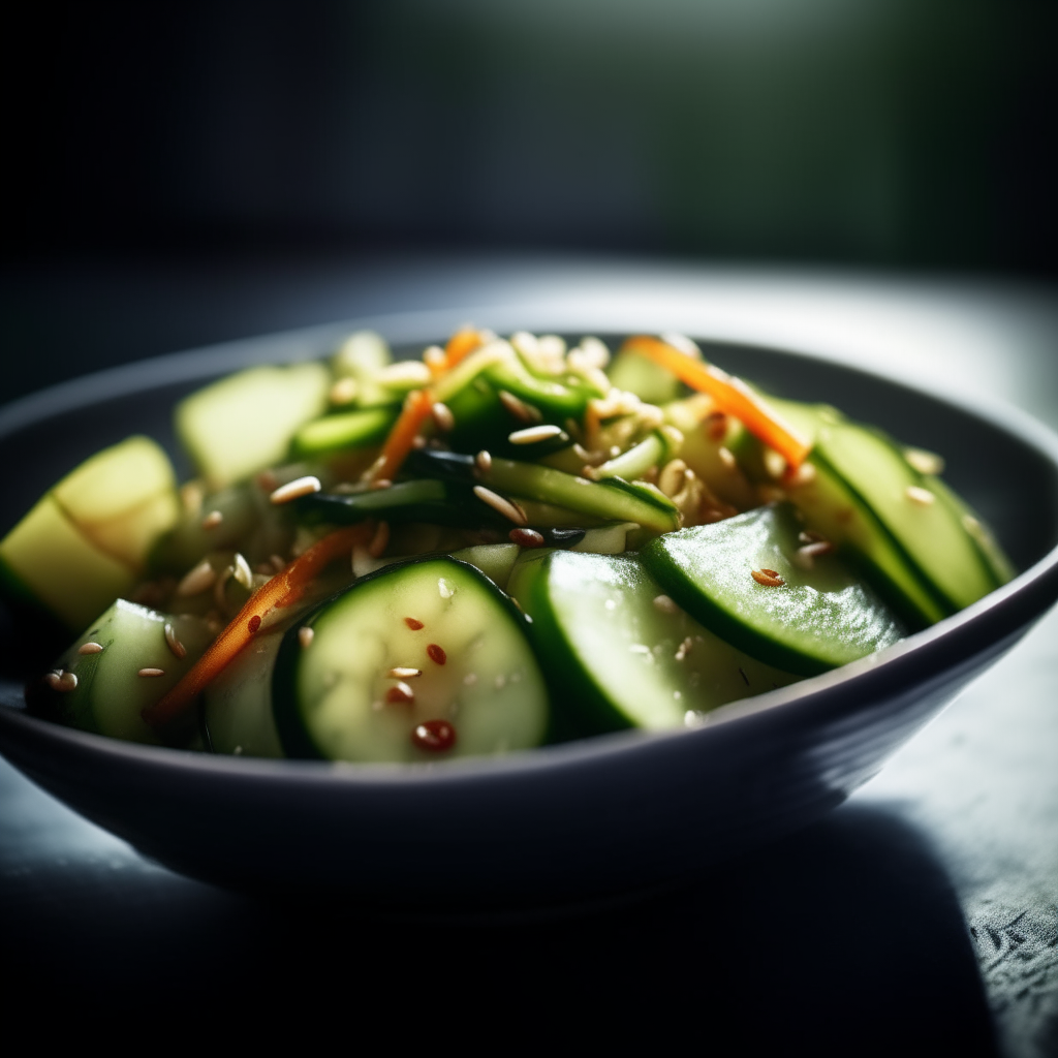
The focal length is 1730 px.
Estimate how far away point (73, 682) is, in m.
0.26
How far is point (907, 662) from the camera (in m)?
0.22
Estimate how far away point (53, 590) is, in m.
0.30
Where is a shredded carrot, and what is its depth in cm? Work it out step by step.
Location: (253, 620)
Endpoints: (147, 721), (367, 523)
Size in pixels = sqrt((367 - 147)^2 + (721 - 523)^2) = 296 px
Actual size ≈ 4.4 cm
Distance from the camera = focal length * actual size / size in pixels = 1730 * 4.4 / 296 = 25.7 cm
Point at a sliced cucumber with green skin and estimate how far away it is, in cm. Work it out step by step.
Location: (627, 645)
Endpoints: (511, 581), (758, 693)
Size in pixels = sqrt((758 - 511)^2 + (693 - 581)^2) = 271 px
Actual size ≈ 3.7 cm
Distance from the camera = focal length * actual size / size in pixels = 1730 * 3.7 / 271 = 23.6 cm
